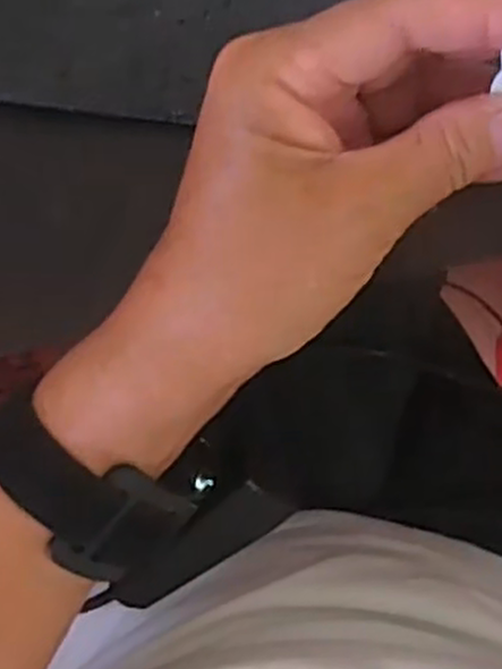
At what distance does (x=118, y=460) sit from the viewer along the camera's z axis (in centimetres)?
22.8

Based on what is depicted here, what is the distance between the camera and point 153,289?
221mm

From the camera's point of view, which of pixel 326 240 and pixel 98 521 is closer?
pixel 326 240

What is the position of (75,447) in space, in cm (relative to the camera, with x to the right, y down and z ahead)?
(-4.7, 3.0, 22.3)

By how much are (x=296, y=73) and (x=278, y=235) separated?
4.0cm

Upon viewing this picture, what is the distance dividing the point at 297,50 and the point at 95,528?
0.455ft

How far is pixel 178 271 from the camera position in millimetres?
218

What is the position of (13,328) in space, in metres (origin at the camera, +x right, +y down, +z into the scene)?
(-0.079, -0.002, 0.272)

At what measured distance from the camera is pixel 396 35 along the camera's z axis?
20.2 cm

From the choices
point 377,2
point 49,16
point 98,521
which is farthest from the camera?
point 49,16

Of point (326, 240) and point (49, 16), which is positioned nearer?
point (326, 240)

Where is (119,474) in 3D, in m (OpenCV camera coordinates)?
(-0.037, 0.039, 0.232)

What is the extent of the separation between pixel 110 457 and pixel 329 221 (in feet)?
0.285

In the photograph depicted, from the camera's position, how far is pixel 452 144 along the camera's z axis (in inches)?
8.35

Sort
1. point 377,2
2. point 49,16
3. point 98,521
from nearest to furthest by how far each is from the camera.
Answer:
point 377,2
point 98,521
point 49,16

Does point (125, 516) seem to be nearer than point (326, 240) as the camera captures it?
No

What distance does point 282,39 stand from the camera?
0.206 m

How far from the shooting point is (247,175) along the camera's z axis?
210 millimetres

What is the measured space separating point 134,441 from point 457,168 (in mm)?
112

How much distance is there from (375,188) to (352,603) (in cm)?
19.0

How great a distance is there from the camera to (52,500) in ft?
0.743

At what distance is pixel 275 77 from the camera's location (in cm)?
20.6
